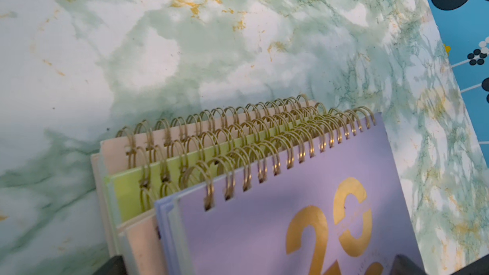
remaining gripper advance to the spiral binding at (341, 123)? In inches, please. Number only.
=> 3.0
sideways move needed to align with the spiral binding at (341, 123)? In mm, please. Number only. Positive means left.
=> -51
